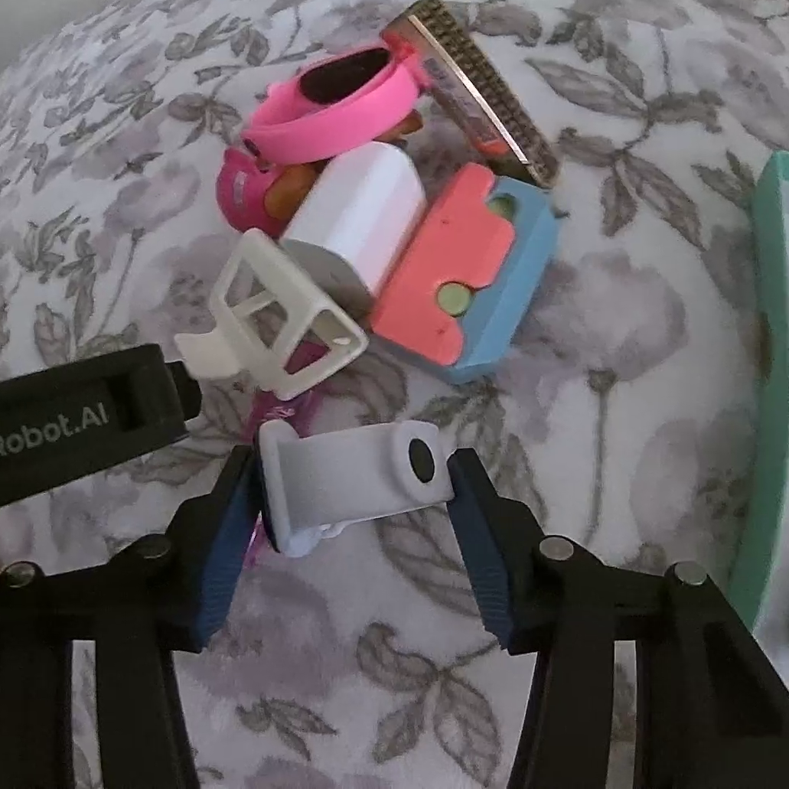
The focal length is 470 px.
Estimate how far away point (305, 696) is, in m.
0.12
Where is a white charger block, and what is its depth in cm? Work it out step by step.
Pixel: (363, 215)
Opposite edges: (313, 187), (404, 244)
Size in the image = √((404 − 313)² + (244 − 187)²) = 107 px
Physical size ≈ 3.3 cm
Distance from the camera = focal length × physical size / size in the image = 470 × 3.3 / 107 = 14.5 cm
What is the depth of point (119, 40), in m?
0.36
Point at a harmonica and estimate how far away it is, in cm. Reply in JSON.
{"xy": [478, 91], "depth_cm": 13.2}
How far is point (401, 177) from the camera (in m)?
0.14
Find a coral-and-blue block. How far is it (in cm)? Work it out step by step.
Pixel: (464, 277)
Opposite edges: (411, 237), (530, 302)
Size in the image = √((530 − 411)² + (302 − 237)²) = 136 px
Physical size ≈ 4.2 cm
Distance from the camera = focal length × physical size / size in the image = 470 × 4.2 / 136 = 14.5 cm
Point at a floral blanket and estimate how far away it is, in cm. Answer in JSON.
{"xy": [608, 330], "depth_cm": 13.6}
